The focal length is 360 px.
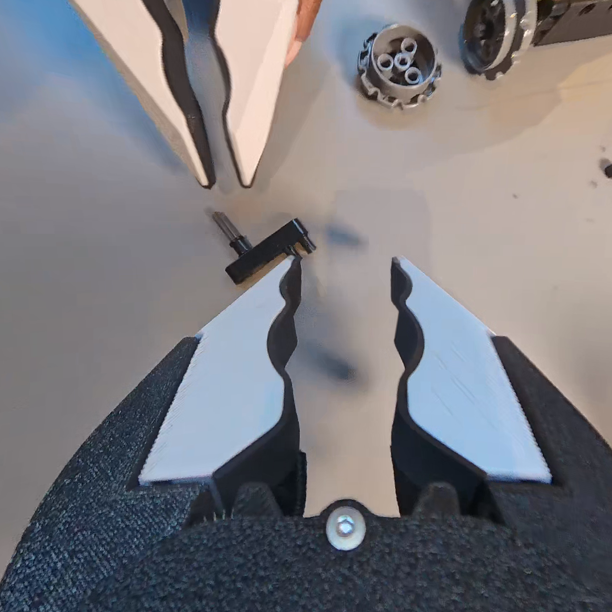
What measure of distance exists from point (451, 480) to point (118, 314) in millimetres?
151

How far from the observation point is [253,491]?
62 mm

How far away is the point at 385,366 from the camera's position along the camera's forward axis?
0.16 meters

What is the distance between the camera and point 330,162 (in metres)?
0.17

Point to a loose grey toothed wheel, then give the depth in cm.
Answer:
(399, 67), 15.7 cm

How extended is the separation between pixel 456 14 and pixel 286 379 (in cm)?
20.1

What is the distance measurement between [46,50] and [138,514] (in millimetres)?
205

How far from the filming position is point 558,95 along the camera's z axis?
16.5 centimetres

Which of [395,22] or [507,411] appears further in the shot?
[395,22]

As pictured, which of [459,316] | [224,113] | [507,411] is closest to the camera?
[507,411]

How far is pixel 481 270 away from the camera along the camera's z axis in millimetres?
163

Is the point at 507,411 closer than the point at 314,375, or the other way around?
the point at 507,411

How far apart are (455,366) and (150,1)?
5.44 inches

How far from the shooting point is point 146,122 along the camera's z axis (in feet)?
0.56

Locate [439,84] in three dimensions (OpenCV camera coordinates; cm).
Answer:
(6.6, -10.9, 16.8)

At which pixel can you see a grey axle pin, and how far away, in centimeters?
(228, 226), 16.3 centimeters

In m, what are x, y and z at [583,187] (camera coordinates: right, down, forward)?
(0.140, -0.059, 0.163)

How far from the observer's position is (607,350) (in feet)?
0.52

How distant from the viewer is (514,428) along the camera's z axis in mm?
66
